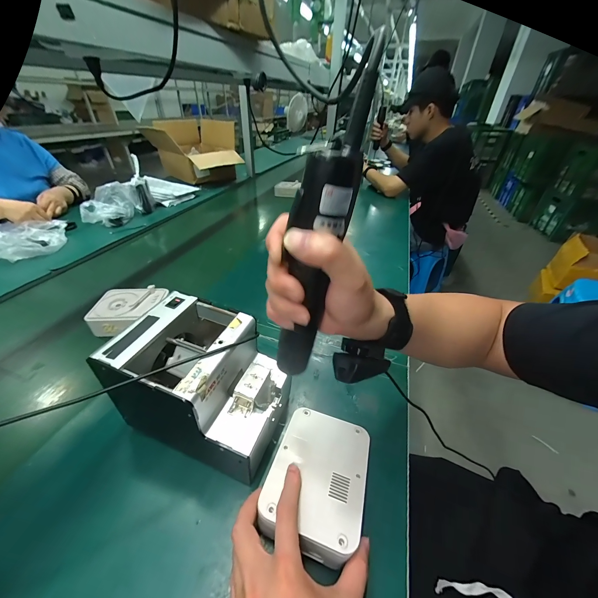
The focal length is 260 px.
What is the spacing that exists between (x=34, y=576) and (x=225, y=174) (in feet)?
4.581

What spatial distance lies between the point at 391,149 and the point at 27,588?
1.821 meters

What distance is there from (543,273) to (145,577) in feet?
8.068

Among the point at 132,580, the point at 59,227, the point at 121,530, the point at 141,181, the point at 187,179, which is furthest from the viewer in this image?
the point at 187,179

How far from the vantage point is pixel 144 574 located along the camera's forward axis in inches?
9.86

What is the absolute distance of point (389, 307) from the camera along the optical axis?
24.5 centimetres

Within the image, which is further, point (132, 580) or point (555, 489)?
point (555, 489)

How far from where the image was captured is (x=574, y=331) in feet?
0.816

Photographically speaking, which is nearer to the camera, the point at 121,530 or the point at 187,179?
the point at 121,530

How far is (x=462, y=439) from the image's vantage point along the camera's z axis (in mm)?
1130

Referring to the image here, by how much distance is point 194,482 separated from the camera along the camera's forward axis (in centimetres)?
30.8

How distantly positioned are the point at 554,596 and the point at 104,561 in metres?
0.452

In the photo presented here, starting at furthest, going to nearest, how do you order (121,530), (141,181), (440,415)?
(440,415) > (141,181) > (121,530)

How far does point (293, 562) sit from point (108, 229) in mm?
1002

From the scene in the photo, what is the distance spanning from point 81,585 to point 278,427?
0.229 m

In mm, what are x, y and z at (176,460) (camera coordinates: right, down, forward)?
(-150, 198, 321)

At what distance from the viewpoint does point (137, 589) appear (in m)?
0.243

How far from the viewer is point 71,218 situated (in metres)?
0.973

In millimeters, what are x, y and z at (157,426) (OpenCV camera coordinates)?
(-182, 164, 336)

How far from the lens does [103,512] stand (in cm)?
28.5

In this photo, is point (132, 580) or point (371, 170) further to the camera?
point (371, 170)

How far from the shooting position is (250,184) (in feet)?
4.852

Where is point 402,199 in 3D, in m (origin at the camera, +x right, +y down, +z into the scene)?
(0.480, -0.460, 1.211)
